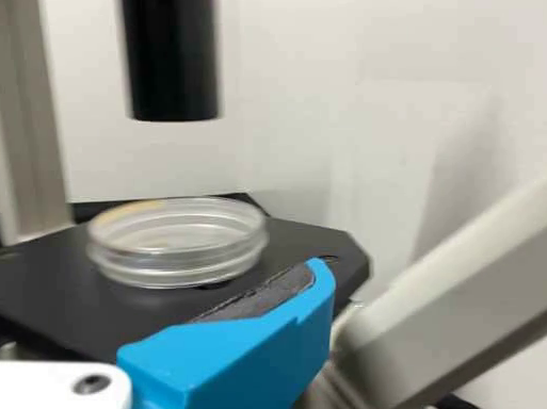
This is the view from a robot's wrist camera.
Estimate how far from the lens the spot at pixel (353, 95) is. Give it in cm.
52.7 centimeters
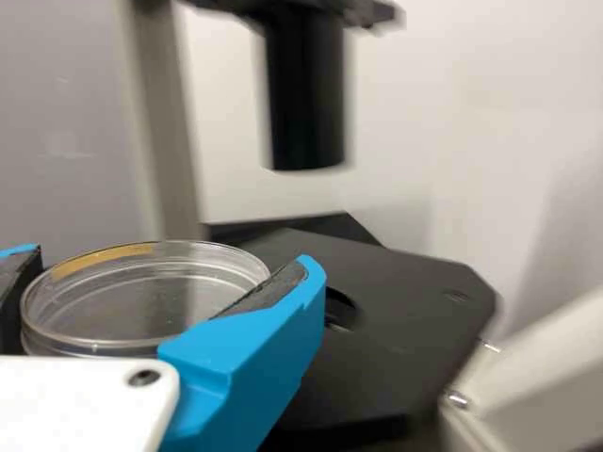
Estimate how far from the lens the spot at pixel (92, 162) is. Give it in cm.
36.0 centimeters
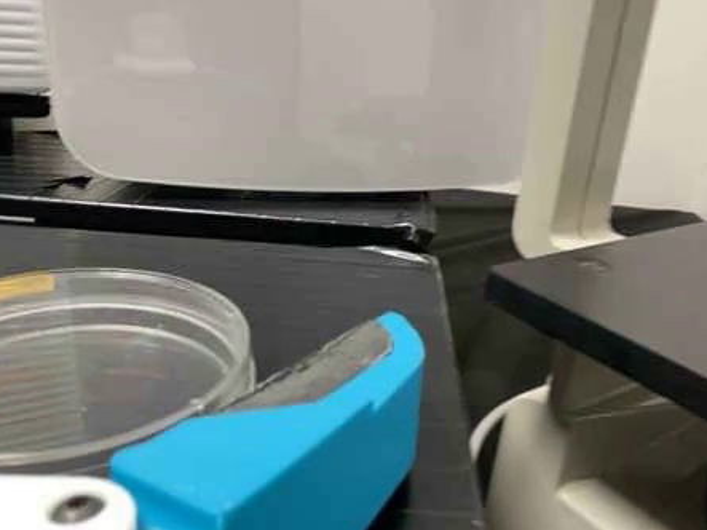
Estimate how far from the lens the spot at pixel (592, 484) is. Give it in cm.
27.4 centimeters
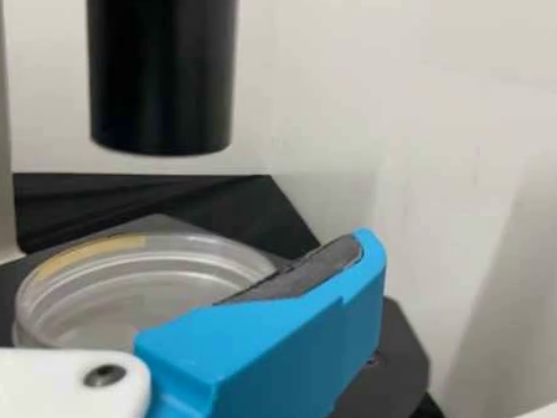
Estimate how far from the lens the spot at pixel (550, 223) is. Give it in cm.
31.1 centimeters
